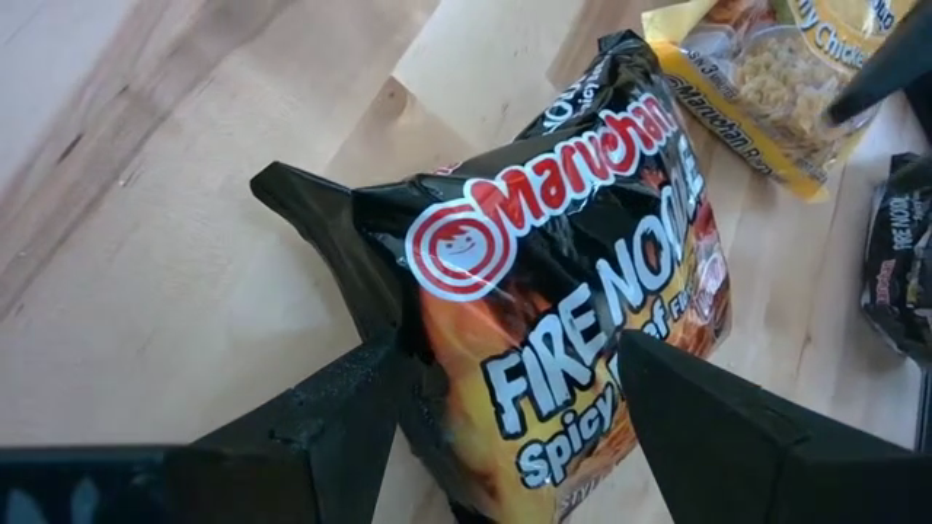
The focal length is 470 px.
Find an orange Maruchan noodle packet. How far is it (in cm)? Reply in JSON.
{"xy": [539, 248], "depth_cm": 10.3}
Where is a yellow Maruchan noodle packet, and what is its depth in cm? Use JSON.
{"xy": [762, 57], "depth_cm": 18.8}
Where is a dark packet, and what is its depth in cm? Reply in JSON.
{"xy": [897, 253], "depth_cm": 29.5}
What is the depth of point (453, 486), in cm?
11.1
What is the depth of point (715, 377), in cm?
7.9
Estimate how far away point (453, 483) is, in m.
0.110
